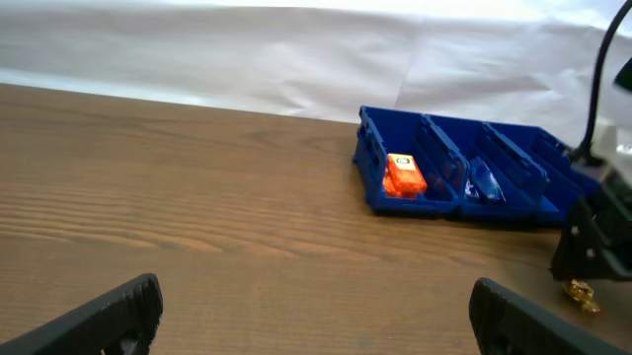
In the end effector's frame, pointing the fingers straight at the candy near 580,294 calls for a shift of 27.4 cm right and 17.8 cm down.
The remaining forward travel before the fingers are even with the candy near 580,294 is 17.7 cm.
